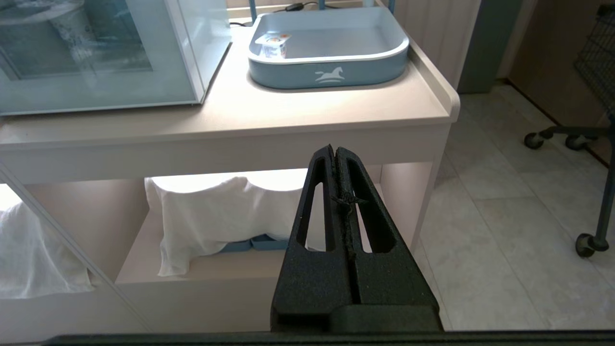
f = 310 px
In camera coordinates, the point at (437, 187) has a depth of 157.0 centimeters.
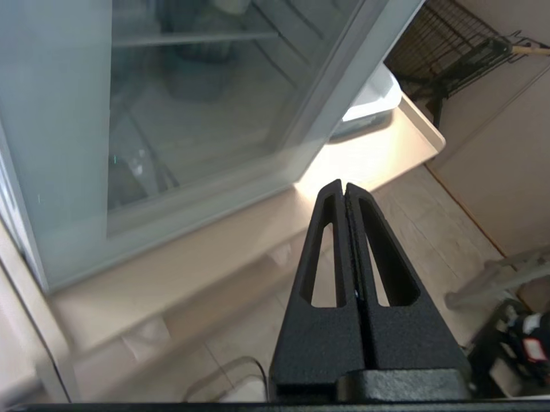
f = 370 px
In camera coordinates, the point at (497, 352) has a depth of 59.6 centimeters.
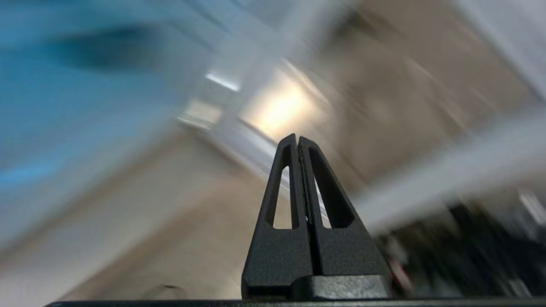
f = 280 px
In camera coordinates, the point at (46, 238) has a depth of 33.4 centimeters.
